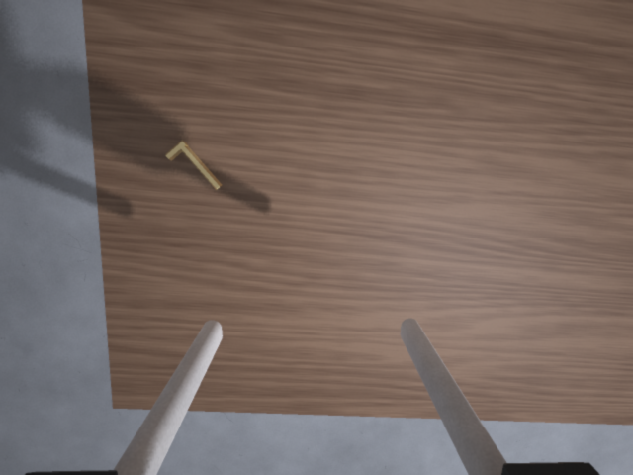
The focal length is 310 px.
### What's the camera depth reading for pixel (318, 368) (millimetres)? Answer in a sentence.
The camera is 236 millimetres from pixel (318, 368).

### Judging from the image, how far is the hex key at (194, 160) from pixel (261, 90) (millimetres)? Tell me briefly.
~59 millimetres

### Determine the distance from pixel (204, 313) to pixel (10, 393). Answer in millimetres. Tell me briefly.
Around 156 millimetres.

